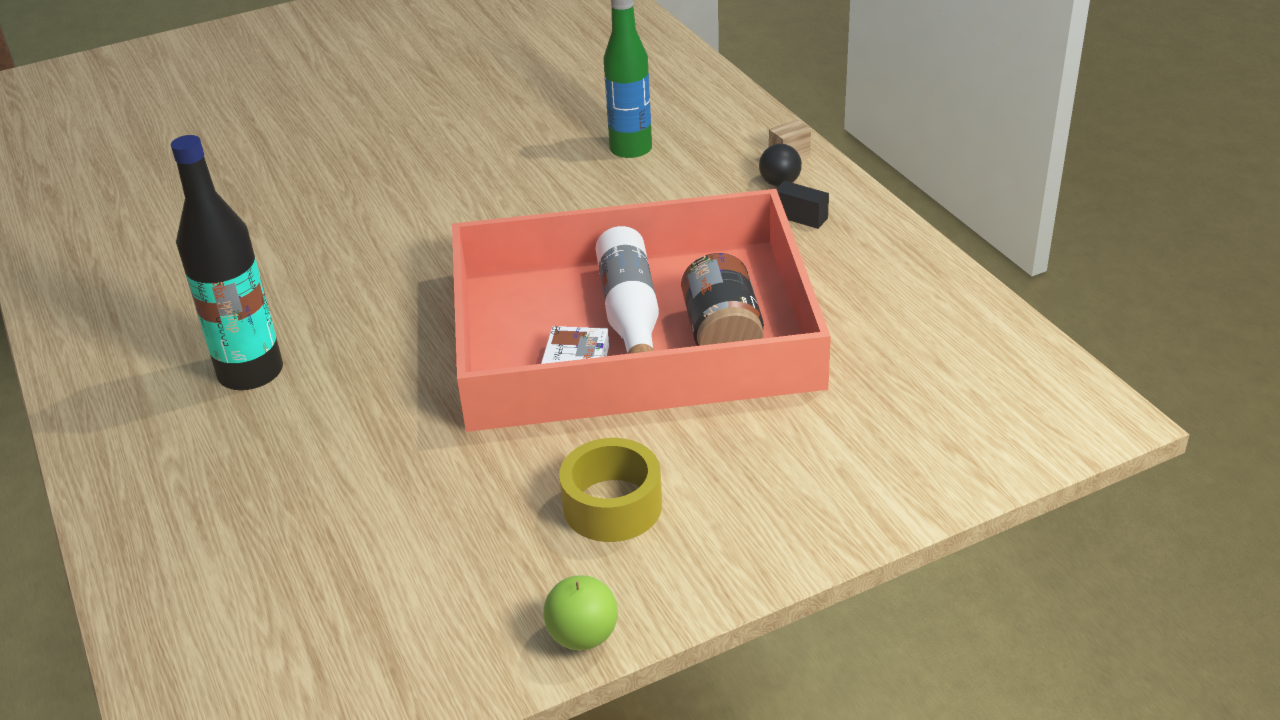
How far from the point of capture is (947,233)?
332.3cm

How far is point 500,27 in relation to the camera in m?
2.318

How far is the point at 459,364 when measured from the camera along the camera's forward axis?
1520 mm

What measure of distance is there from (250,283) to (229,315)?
4.2cm

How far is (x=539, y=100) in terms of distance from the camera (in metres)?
2.120

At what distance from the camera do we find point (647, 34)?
89.48 inches

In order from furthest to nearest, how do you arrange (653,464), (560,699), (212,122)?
(212,122) > (653,464) > (560,699)

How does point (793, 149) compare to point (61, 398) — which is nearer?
point (61, 398)

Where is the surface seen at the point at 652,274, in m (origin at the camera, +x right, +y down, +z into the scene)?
(0.015, -0.105, 1.755)

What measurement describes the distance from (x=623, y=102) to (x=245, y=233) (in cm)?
60.0

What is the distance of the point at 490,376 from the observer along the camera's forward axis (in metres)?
1.505

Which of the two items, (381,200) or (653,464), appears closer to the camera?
(653,464)

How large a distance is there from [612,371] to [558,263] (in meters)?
0.299

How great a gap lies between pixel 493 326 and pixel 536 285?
92mm

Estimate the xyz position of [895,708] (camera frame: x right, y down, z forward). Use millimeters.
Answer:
(410, 559, 2288)

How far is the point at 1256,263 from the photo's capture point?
317.3 centimetres

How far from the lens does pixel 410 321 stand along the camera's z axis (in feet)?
5.608
